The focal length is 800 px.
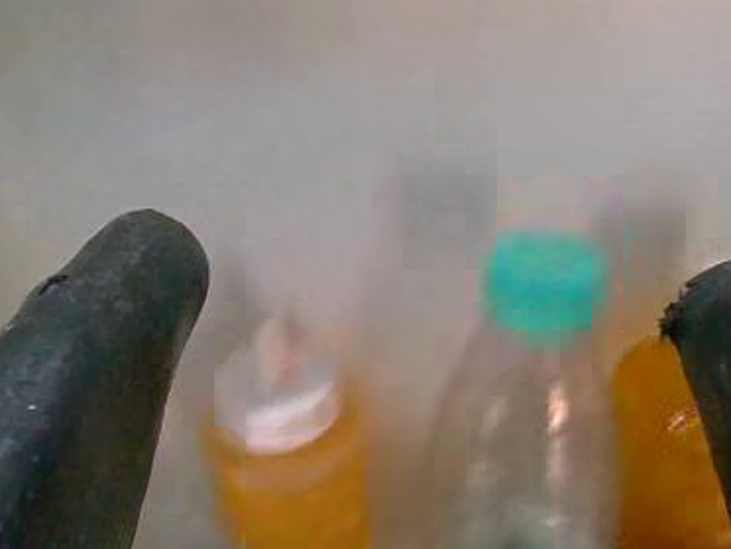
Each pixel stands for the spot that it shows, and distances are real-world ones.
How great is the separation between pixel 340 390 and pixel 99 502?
0.558 ft

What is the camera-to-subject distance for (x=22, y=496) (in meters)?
0.058

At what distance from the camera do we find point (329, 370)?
0.766 feet

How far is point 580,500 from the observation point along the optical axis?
0.699 feet

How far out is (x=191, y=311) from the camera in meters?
0.094

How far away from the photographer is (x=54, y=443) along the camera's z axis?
0.061 m

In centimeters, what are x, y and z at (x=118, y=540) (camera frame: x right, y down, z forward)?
(-2.2, 2.4, 7.2)

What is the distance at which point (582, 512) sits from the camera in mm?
213

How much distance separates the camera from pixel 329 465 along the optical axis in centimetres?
22.9

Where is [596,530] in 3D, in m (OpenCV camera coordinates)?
(0.063, 0.069, 0.214)

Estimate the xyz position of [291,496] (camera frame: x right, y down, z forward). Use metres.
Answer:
(-0.021, 0.064, 0.228)

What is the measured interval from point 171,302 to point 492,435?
0.495ft

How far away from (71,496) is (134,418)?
0.48 inches

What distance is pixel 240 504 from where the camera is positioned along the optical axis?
231 millimetres

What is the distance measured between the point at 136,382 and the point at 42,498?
0.017 meters

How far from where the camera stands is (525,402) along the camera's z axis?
0.696 feet

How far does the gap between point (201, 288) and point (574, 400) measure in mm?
139
